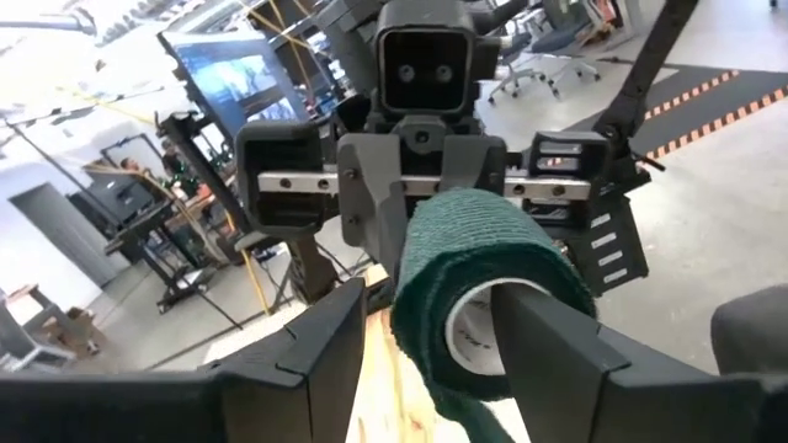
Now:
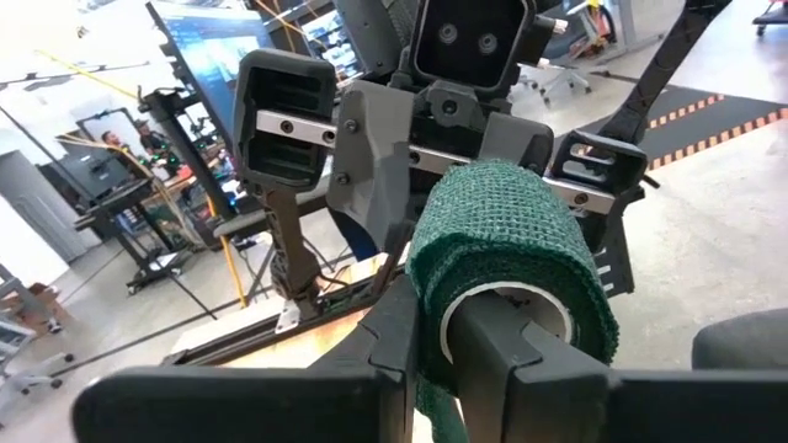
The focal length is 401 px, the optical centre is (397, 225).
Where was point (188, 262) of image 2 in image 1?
[214, 278]
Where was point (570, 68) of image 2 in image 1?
[577, 57]
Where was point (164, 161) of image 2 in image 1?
[184, 182]
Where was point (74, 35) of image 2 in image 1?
[92, 69]
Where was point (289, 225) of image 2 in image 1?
[304, 238]
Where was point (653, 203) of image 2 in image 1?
[670, 187]
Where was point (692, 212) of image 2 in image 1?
[712, 192]
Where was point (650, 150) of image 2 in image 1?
[663, 133]
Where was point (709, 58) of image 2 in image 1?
[721, 33]
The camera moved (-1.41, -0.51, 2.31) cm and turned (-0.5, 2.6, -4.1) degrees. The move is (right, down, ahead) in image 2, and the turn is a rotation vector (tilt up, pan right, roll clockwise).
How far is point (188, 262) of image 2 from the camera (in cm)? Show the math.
Same point in image 1: (214, 278)
Lens distortion: small
With the camera's turn undone = (214, 278) rotated by (0.5, -2.6, 4.1) degrees = (188, 261)
Shift in y = 261 - 262 = -1 px, too small to triangulate
Depth ≈ 398.6 cm
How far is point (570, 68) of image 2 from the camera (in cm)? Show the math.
Same point in image 1: (577, 57)
Lens distortion: small
With the camera's turn undone = (577, 57) rotated by (0.5, -2.6, 4.1) degrees = (568, 69)
Shift in x = 568 - 570 = -2 px, too small to triangulate
Depth ≈ 390.9 cm
